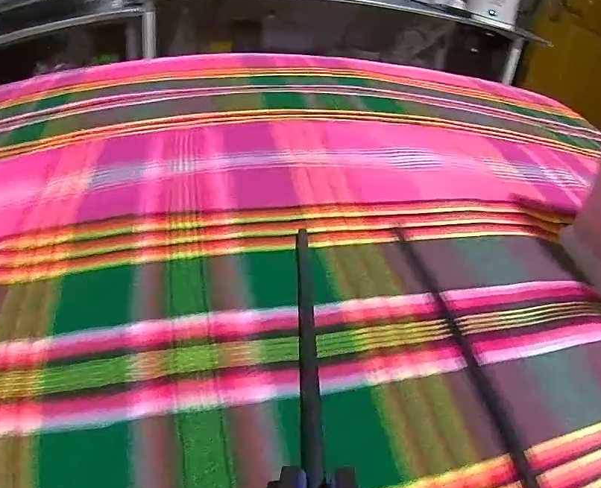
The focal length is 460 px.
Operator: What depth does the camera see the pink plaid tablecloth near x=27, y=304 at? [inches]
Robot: 6.4 in
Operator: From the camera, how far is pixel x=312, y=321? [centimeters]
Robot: 16.7 cm
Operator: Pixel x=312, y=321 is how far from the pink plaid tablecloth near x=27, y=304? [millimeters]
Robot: 116 mm
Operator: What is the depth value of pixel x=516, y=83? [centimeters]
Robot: 138.4 cm
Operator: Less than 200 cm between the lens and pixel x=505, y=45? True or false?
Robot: true
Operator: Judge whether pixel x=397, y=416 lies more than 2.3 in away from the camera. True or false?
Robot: true
